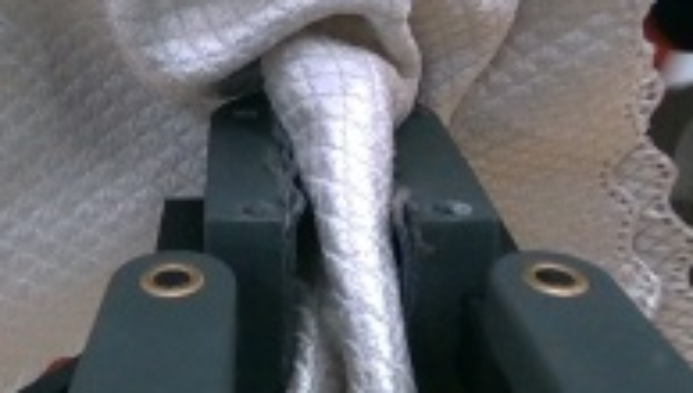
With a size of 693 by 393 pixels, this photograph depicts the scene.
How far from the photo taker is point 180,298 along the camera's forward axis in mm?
68

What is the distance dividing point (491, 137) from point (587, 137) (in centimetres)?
1.4

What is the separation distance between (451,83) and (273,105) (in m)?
0.02

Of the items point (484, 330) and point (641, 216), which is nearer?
point (484, 330)

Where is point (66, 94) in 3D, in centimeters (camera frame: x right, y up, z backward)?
(-3.5, 1.3, -9.4)

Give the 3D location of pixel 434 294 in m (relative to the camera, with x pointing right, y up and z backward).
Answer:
(0.008, -0.010, -0.080)

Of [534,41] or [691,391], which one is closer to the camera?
[691,391]

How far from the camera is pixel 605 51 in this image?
0.11 metres

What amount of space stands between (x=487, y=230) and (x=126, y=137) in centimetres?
4.9

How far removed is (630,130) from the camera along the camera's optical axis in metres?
0.12

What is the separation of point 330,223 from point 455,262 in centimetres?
1.3

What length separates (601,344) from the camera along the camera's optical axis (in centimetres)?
6.7

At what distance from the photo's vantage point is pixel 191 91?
0.09 meters

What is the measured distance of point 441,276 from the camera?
0.261 ft

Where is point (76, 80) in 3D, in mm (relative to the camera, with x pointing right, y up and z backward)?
(-34, 15, -94)

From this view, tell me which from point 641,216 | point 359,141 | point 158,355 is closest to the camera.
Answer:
point 158,355

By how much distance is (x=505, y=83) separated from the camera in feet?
0.36

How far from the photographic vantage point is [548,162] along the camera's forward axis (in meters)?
0.12

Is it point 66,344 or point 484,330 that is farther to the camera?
point 66,344

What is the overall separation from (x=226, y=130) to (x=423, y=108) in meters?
0.03

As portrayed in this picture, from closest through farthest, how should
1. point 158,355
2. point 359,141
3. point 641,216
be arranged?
point 158,355
point 359,141
point 641,216

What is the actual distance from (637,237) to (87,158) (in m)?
0.09

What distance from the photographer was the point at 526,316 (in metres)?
0.07
